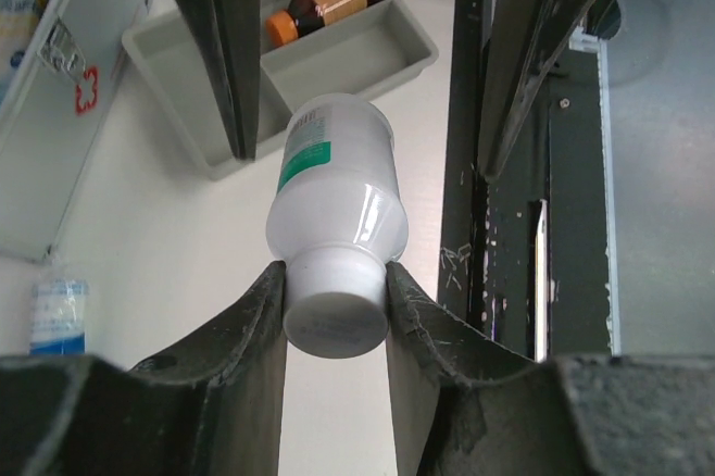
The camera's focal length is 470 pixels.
Between the small white bottle at <338, 220> and the shallow grey two-compartment tray, which is nearer the lens?
The small white bottle

Can you estimate how wide the small white bottle at <338, 220> actually is?
4.4 cm

what depth is the orange cap at
39.8 cm

